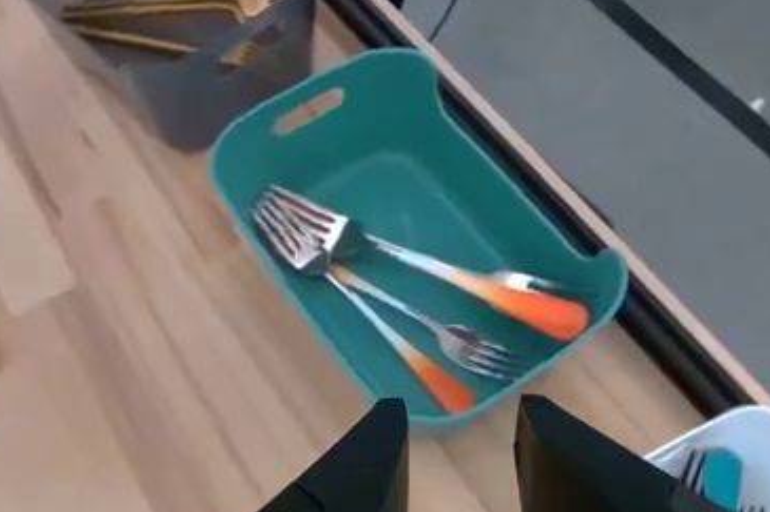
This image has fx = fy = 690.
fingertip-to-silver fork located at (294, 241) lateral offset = left: 77 mm
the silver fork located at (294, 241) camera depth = 413 mm
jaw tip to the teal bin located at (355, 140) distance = 347 mm
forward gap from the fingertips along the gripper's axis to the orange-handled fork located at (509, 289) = 256 mm
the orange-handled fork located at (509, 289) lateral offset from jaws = right: 47 mm
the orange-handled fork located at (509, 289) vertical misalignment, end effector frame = down: 68 mm
